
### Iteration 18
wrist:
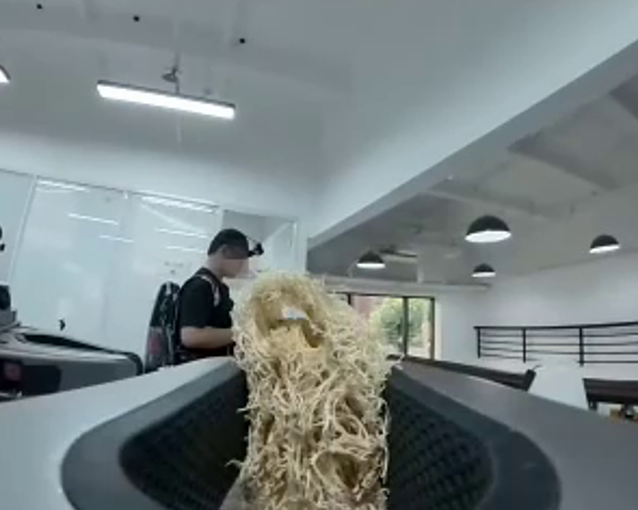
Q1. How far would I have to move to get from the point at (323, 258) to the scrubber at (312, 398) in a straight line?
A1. 6.52 m.


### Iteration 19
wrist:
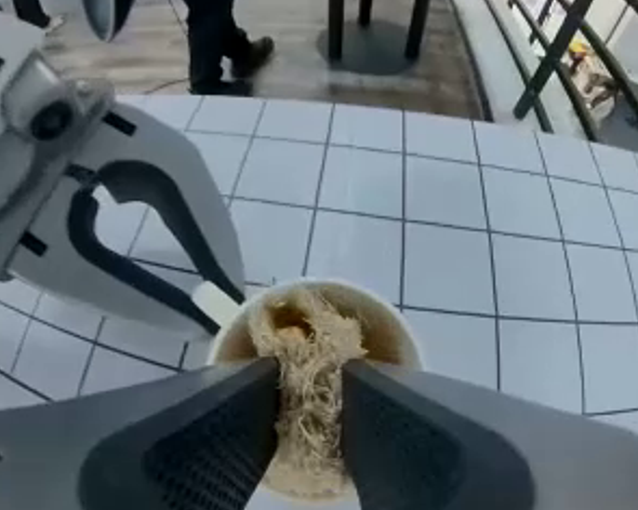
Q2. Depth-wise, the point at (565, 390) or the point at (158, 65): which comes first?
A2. The point at (565, 390).

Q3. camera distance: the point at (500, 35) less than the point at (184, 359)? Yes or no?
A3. No.


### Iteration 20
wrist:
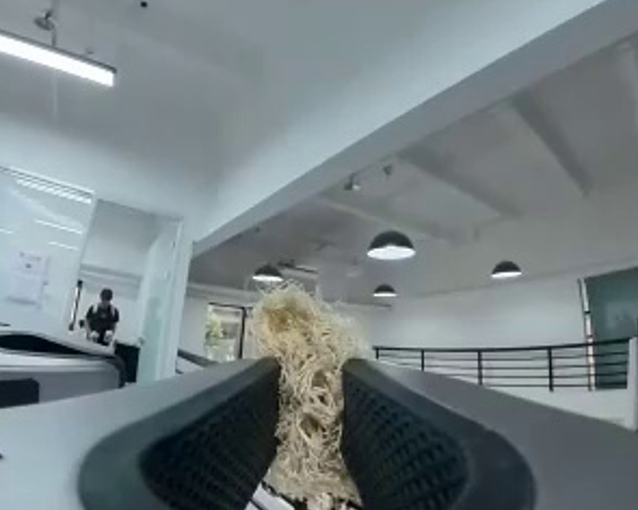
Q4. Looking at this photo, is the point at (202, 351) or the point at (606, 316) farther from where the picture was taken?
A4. The point at (202, 351).

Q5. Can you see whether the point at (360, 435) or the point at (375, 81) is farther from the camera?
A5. The point at (375, 81).

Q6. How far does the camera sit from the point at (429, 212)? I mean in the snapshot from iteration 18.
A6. 5.70 m.

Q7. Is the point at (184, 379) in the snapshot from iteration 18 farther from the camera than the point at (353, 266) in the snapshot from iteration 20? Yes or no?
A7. No.

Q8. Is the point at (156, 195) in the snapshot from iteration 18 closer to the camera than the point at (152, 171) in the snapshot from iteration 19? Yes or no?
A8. No.

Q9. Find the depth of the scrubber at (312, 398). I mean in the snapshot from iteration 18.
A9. 0.10 m.

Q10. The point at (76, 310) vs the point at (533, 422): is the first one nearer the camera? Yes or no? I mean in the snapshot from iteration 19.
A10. No.

